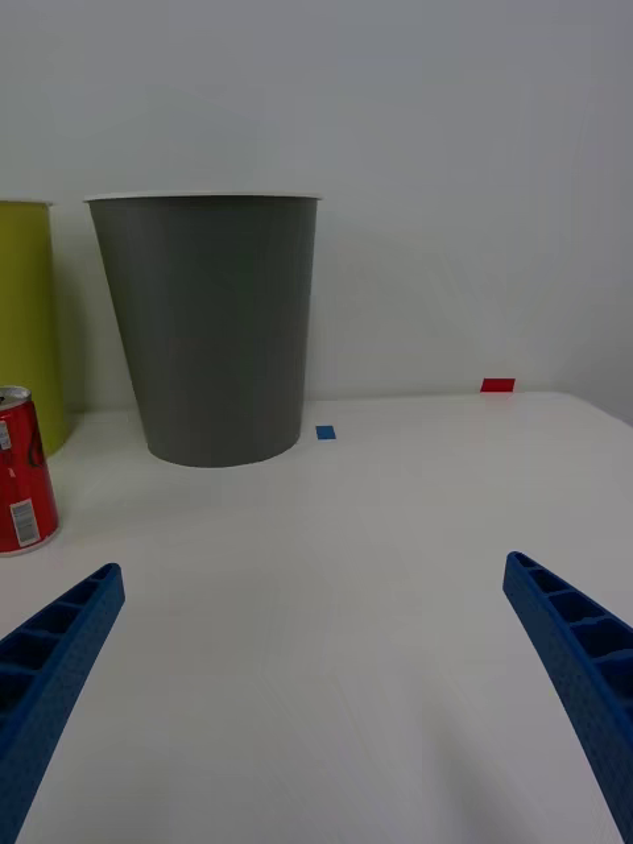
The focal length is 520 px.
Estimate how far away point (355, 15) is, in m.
0.485
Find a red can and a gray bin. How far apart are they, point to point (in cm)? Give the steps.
Red can: pixel (24, 474), depth ≈ 33.2 cm
Gray bin: pixel (209, 330), depth ≈ 41.6 cm
Gap across the image ≈ 14.9 cm
Depth gap = 41.6 - 33.2 = 8.4 cm
Straight-line distance = √(gap across the image² + depth gap²) = √(14.9² + 8.4²) = 17.1 cm
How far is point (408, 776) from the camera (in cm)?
20.8
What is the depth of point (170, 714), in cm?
23.5
